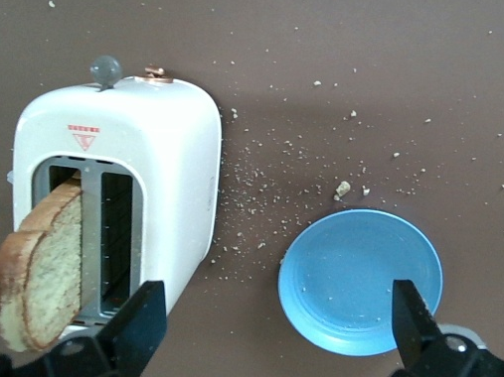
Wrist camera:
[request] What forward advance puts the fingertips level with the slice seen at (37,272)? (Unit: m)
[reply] 0.088 metres more.
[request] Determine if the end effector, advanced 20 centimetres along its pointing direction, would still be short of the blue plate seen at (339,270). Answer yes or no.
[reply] yes
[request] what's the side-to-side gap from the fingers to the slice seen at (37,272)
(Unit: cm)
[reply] That's 16.8 centimetres left.
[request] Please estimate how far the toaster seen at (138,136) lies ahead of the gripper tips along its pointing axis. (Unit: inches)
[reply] Around 5.0 inches forward.
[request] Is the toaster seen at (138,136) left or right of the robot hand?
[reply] Left, as far as I can tell.
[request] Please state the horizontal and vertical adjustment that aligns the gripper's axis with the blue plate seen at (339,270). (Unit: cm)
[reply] It's 5.3 centimetres right and 12.4 centimetres down in the gripper's frame.
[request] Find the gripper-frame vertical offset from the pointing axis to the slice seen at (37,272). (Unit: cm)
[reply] The TCP, moving up or down in gripper coordinates to center on the slice seen at (37,272), needs to go 3.2 centimetres down.
